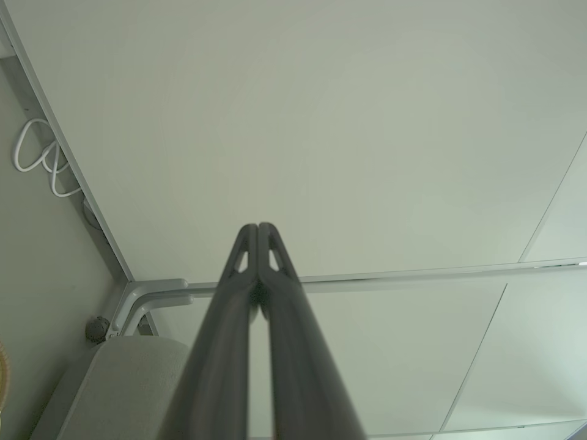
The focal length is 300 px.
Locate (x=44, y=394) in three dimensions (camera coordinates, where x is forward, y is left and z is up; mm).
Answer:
(556, 510, -362)

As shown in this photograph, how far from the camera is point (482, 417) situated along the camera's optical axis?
141.0 cm

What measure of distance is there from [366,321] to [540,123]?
699 millimetres

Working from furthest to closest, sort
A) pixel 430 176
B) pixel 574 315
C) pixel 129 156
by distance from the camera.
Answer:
pixel 574 315
pixel 430 176
pixel 129 156

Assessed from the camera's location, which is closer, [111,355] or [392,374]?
[111,355]

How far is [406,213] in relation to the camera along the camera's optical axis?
775 millimetres

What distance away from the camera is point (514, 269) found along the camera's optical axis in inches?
34.80

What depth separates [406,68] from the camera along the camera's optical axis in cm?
58.4

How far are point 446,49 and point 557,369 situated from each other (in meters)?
1.33

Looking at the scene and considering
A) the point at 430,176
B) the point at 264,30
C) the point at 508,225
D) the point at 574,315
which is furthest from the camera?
the point at 574,315

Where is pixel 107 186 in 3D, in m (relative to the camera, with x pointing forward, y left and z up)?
(0.668, 0.442, 0.081)

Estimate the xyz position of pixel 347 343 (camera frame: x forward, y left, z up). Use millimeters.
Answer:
(1055, -186, -427)

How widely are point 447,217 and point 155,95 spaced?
747 mm

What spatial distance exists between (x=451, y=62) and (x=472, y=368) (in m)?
1.10

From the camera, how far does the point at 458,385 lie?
123.9 cm

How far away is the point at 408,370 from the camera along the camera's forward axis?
3.792ft

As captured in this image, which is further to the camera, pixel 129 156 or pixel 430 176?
pixel 430 176

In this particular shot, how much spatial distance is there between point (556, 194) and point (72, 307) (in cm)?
122.3

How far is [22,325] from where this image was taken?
1.731ft

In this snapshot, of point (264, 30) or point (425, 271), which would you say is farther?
point (425, 271)

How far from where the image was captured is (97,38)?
500mm

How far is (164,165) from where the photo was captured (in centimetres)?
65.2

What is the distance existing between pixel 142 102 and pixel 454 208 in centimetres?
76.7
